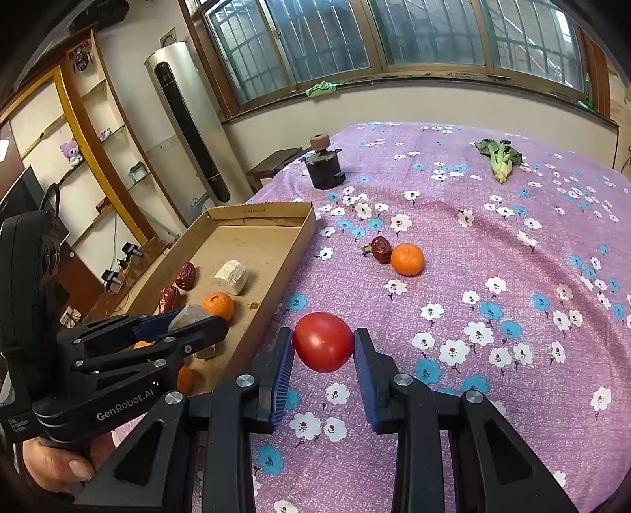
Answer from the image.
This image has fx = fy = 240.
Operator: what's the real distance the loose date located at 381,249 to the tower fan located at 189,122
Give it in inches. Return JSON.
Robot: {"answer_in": 72.5}
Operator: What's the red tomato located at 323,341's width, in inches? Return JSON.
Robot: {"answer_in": 1.2}
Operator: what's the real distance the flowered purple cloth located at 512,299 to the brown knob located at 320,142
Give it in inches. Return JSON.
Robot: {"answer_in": 13.9}
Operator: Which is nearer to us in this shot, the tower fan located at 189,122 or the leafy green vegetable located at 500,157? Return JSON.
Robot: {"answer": "leafy green vegetable"}
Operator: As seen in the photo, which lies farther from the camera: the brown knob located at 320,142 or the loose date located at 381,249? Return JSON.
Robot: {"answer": "brown knob"}
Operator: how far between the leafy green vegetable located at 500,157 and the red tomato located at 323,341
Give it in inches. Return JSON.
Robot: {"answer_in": 17.1}
